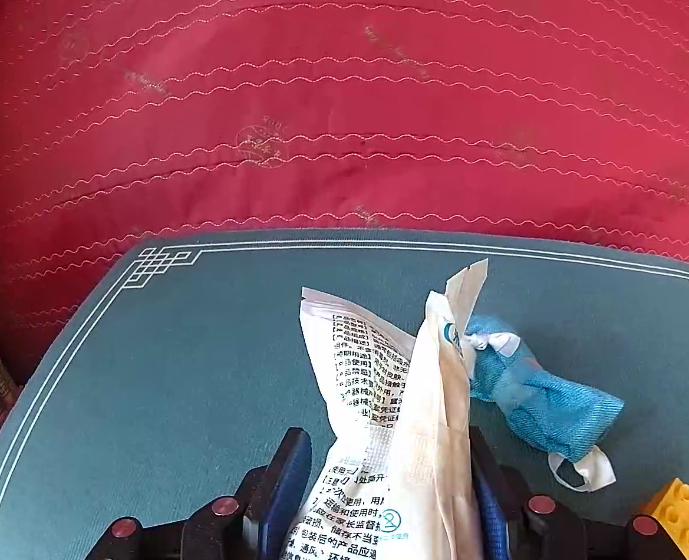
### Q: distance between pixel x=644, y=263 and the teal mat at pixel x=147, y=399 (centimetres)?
49 centimetres

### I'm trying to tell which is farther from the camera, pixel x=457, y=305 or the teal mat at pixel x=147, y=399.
The teal mat at pixel x=147, y=399

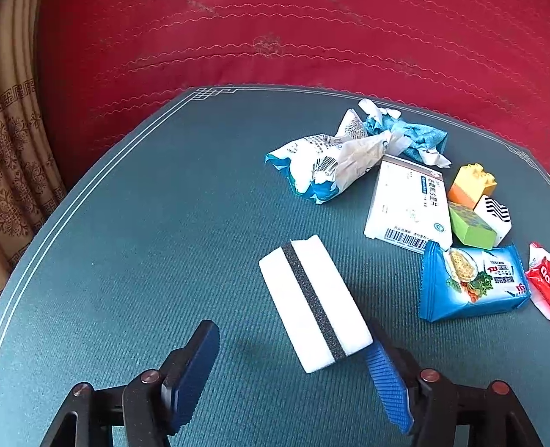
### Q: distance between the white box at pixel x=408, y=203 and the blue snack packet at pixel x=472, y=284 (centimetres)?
8 centimetres

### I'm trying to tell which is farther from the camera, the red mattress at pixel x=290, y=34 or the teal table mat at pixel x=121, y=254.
The red mattress

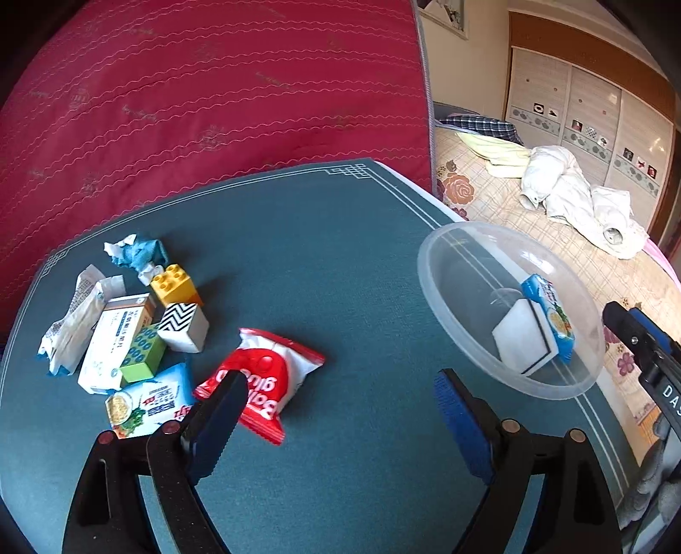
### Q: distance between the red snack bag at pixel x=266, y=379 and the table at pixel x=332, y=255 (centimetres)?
16 centimetres

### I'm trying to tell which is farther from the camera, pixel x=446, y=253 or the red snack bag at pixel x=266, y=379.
Pixel x=446, y=253

